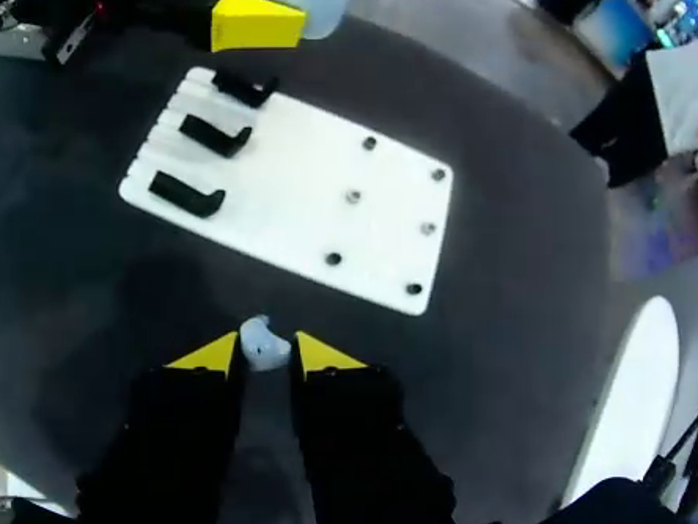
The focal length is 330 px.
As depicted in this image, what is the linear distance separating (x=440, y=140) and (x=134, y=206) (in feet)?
1.068

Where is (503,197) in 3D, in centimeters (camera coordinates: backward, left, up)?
(-37.1, -19.2, 7.1)

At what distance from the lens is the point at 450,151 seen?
0.355 m

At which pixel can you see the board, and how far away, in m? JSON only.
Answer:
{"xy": [301, 205], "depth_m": 0.284}

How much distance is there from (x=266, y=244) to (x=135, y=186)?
0.128 meters

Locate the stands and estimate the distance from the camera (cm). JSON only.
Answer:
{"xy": [216, 137], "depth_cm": 24.8}

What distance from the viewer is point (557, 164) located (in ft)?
1.395

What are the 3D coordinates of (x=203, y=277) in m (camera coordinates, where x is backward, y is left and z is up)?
(-0.254, 0.118, -0.015)

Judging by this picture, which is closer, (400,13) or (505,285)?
(505,285)

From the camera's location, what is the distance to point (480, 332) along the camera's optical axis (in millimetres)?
331

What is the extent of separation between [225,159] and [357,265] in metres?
0.149

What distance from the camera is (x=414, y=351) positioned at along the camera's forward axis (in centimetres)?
30.4

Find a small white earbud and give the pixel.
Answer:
[258, 340]

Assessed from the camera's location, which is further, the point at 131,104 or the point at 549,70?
the point at 549,70

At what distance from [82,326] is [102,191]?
12.5cm

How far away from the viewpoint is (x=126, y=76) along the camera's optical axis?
249 mm

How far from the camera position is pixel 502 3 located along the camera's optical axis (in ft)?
5.541

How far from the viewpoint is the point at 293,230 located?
27.9 cm

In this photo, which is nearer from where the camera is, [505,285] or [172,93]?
[172,93]

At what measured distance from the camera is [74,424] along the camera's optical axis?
196 mm
